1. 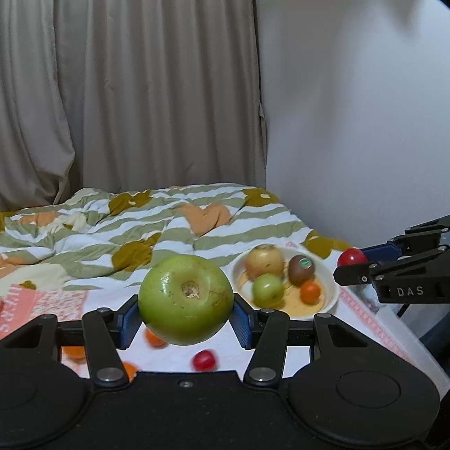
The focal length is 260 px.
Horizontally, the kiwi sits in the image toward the right.
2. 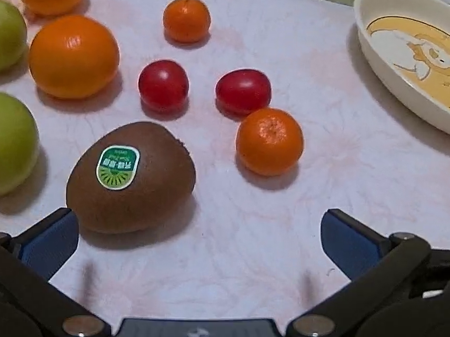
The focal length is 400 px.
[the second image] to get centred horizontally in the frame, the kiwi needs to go right.
